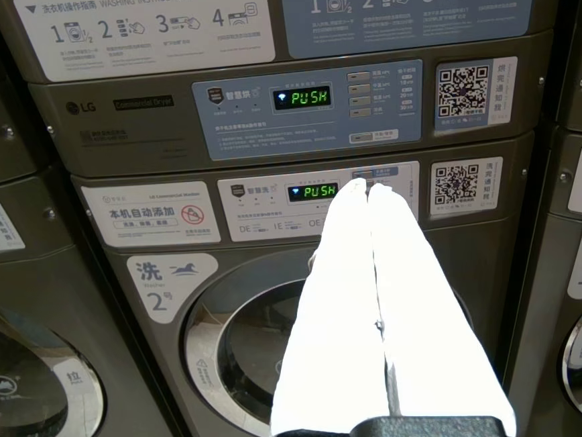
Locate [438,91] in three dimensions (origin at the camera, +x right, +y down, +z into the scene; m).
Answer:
(0.187, -0.159, 0.550)

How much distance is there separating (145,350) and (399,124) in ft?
2.341

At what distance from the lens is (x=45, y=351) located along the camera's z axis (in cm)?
86.6

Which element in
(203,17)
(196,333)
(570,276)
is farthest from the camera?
(196,333)

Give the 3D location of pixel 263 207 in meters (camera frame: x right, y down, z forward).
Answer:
(-0.037, -0.016, 0.647)

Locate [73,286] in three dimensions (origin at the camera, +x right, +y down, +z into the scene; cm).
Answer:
(-36.8, 11.6, 78.9)

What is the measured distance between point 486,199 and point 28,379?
92.6cm

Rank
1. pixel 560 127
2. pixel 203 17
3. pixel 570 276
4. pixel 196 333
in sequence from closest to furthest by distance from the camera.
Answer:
pixel 203 17, pixel 560 127, pixel 570 276, pixel 196 333

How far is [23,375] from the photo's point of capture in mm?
916

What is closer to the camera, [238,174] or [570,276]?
[238,174]

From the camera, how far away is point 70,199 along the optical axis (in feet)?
2.458

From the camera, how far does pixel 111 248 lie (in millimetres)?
717

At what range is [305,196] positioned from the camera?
2.076 ft

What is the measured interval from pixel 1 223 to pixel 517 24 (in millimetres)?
765

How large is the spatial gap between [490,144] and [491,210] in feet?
0.362

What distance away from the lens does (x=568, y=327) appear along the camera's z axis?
0.739 meters

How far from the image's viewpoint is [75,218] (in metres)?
0.760

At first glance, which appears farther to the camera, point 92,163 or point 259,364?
point 259,364

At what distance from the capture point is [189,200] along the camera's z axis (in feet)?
2.136

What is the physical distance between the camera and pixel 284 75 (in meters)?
0.542

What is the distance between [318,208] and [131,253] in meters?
0.304

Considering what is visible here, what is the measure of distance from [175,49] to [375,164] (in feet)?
0.938

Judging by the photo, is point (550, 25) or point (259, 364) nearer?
point (550, 25)
